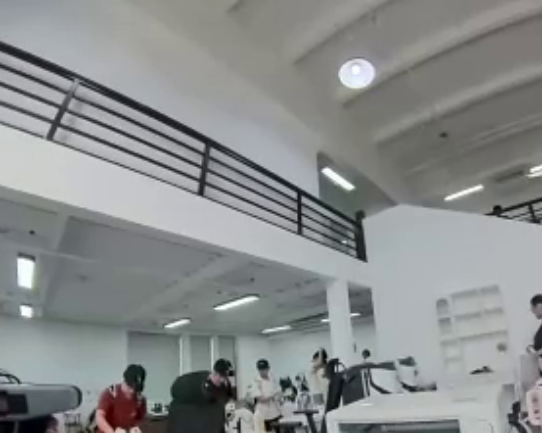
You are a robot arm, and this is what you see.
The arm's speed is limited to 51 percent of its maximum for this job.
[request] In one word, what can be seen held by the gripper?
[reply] Nothing
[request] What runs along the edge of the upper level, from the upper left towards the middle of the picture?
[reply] A black metal railing
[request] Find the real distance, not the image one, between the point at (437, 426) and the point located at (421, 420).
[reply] 0.04 metres
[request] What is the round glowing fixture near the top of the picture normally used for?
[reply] It is used to light up the room.
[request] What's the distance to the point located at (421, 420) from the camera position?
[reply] 0.46 metres
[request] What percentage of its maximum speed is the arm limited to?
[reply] The arm is limited to 51 percent of its maximum speed.
